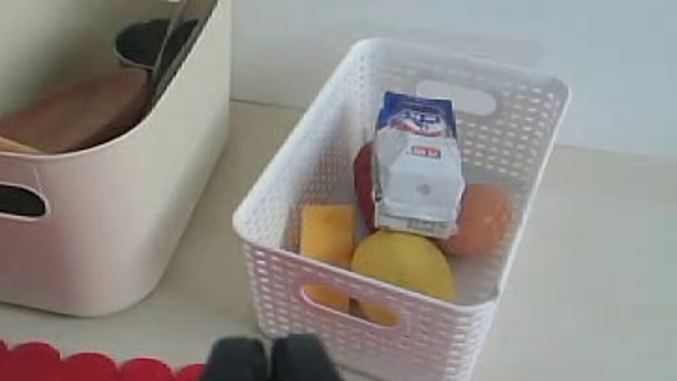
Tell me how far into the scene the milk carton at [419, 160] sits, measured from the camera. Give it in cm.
Roughly 53.3 cm.
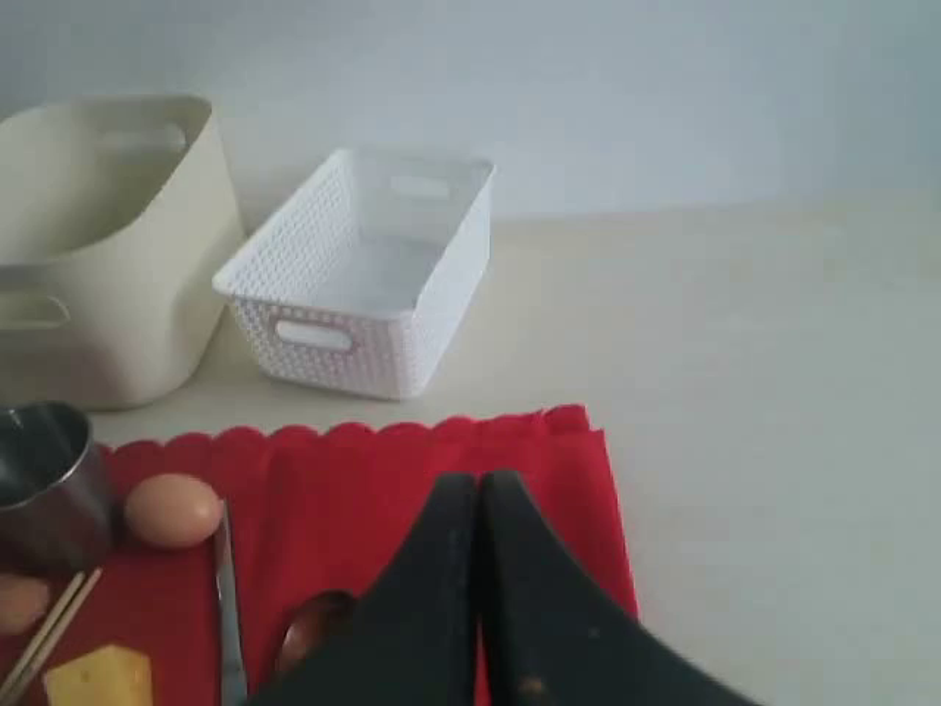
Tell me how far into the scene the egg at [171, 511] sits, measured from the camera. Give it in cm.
Roughly 41.1 cm.
